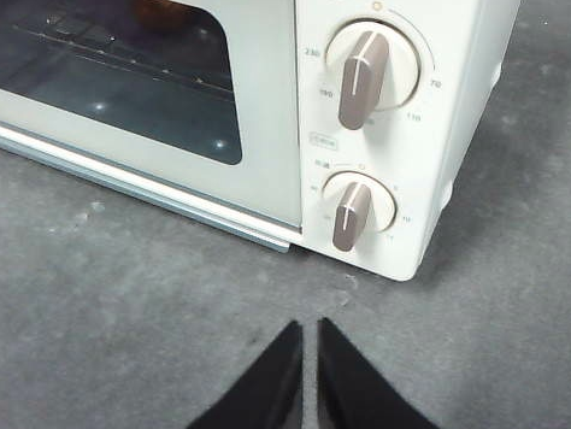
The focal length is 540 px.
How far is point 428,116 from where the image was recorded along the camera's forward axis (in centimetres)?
20.3

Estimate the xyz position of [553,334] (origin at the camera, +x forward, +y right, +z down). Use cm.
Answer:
(29.1, 14.5, 6.5)

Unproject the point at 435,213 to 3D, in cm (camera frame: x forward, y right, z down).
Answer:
(26.6, 7.4, 0.0)

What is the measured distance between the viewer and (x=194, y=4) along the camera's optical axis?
220 millimetres

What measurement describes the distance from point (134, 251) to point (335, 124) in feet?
0.56

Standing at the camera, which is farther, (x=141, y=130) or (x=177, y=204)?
(x=177, y=204)

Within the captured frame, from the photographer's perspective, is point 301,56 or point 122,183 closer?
point 301,56

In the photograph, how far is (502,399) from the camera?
26.9 cm

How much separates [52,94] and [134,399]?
0.18 metres

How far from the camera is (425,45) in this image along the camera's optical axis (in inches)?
7.21

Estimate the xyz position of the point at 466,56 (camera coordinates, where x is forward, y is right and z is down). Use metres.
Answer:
(0.182, 0.061, -0.054)

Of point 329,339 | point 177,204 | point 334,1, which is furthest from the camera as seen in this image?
point 177,204

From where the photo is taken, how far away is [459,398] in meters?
0.27

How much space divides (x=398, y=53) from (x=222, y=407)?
144 mm

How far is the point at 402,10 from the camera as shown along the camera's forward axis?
7.03 inches

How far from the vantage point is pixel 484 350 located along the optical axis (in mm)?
287

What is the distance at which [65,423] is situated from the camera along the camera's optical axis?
271mm

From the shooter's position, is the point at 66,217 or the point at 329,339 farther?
the point at 66,217

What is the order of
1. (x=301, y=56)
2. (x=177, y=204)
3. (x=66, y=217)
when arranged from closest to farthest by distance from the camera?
(x=301, y=56)
(x=177, y=204)
(x=66, y=217)

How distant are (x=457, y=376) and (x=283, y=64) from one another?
17.9cm

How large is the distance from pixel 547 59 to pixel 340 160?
12.69 inches

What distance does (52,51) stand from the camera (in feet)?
1.00

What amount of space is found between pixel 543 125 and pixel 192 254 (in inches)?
10.99
